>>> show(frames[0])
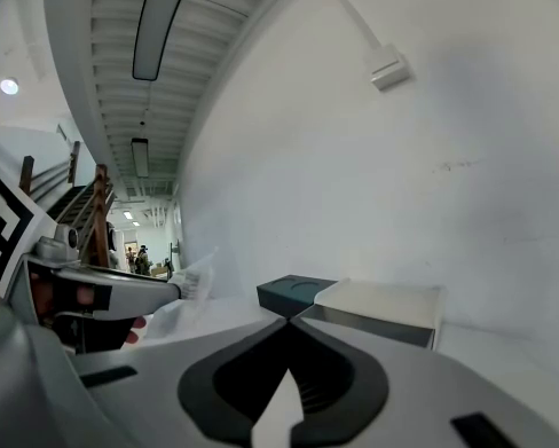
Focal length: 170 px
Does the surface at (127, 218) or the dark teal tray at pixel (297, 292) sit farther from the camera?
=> the surface at (127, 218)
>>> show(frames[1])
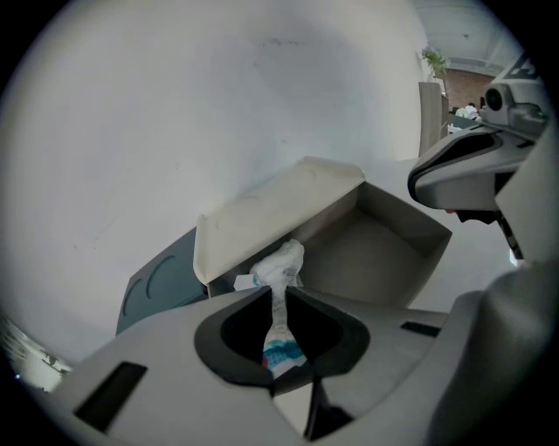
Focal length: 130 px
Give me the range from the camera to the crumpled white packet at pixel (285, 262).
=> 120 mm
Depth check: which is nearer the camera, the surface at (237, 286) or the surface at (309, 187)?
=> the surface at (237, 286)
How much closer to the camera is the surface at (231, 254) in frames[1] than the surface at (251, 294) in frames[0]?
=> 762 mm
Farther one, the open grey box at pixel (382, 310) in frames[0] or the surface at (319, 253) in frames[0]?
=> the surface at (319, 253) in frames[0]
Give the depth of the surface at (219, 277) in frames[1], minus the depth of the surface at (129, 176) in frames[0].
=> -2738 mm
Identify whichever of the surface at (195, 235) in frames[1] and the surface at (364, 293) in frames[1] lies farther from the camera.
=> the surface at (195, 235) in frames[1]
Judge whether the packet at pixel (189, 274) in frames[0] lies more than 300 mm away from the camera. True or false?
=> false
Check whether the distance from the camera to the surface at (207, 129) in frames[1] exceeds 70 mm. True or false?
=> true
